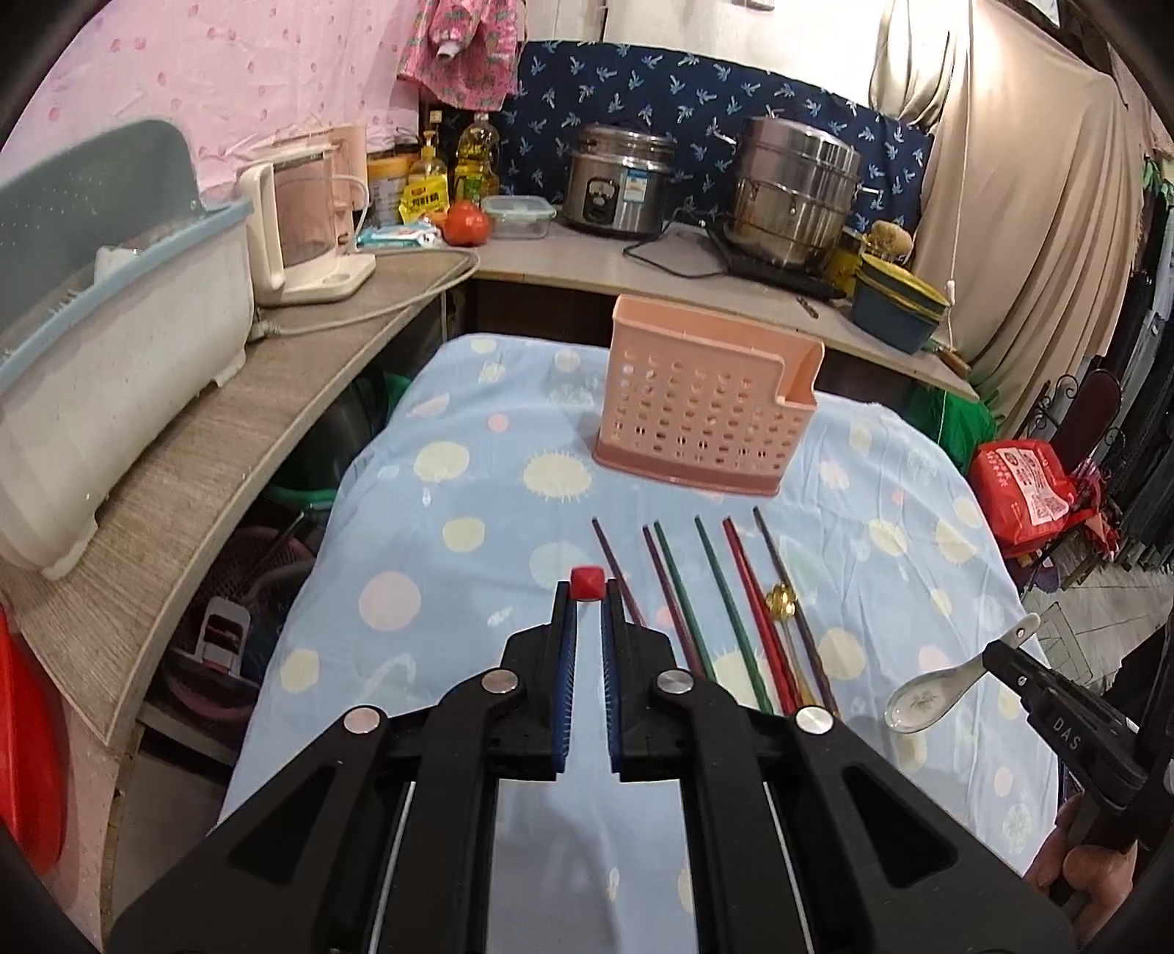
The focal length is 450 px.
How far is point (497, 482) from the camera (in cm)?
39.1
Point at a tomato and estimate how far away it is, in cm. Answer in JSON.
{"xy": [467, 227], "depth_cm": 75.4}
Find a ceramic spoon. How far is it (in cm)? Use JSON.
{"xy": [907, 707], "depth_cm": 23.2}
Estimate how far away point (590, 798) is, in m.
0.215
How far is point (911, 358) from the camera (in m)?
0.745
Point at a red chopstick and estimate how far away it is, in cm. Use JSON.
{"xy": [784, 684], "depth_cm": 27.5}
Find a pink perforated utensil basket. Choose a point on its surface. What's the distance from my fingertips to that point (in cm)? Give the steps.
Where the fingertips would meet: at (587, 594), depth ≈ 13.1 cm
Pink perforated utensil basket: at (711, 398), depth ≈ 35.5 cm
Forward = object depth - fingertip depth = 35.5 - 13.1 = 22.4 cm
Right of the fingertips ≈ 10.0 cm
Down from the fingertips ≈ -9.8 cm
Distance = sqrt(forward^2 + right^2 + down^2) = sqrt(22.4^2 + 10.0^2 + (-9.8)^2) = 26.4 cm
